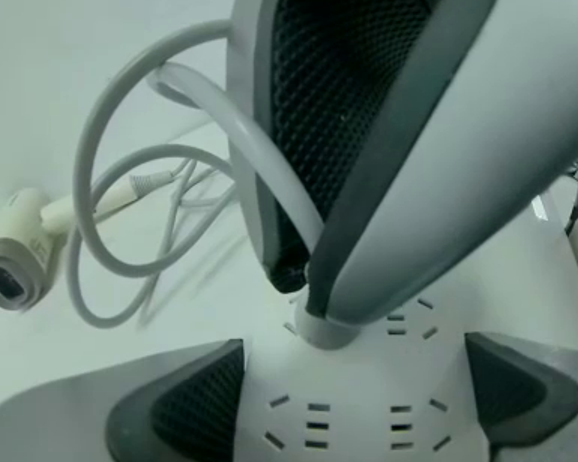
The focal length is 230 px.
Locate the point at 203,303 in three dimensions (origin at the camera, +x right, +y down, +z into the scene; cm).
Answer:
(-5.5, 4.5, 14.3)

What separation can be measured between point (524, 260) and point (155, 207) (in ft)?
1.083

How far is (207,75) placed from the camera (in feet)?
1.217

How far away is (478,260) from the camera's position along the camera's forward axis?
0.115 metres

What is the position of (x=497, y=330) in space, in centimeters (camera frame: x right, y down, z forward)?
(11.0, 5.7, 8.3)

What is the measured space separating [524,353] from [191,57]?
0.494m

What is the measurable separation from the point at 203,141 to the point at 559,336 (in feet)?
1.438

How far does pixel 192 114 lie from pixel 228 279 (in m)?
0.350

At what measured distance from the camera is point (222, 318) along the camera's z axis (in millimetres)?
133

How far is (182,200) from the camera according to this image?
0.219m

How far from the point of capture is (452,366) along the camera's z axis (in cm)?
5.4

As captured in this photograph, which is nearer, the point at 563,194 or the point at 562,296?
the point at 562,296

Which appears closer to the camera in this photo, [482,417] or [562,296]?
[482,417]

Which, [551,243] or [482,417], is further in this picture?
[551,243]

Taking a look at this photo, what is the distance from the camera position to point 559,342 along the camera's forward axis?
6.2cm

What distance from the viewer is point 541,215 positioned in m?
0.125

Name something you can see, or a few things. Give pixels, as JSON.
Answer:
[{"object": "plug", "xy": [325, 329]}]

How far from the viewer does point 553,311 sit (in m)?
0.074
